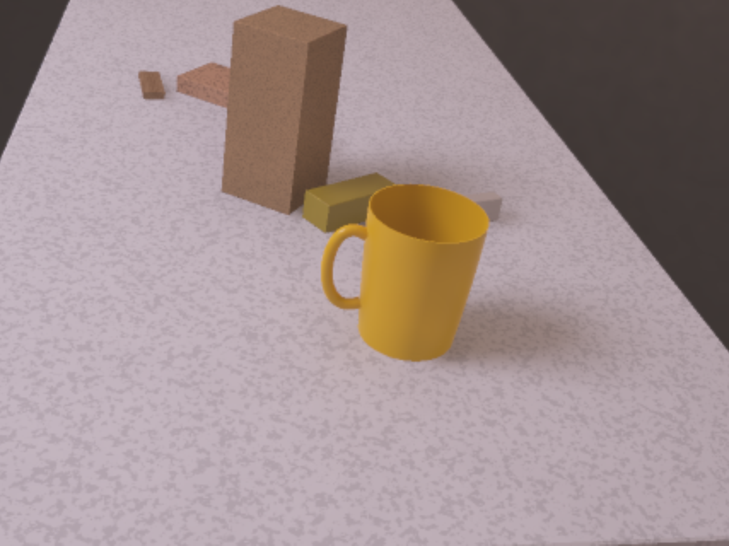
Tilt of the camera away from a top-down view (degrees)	59
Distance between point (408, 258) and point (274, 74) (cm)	27.0
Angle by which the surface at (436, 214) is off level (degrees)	88
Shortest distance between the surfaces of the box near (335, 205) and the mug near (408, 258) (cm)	12.3
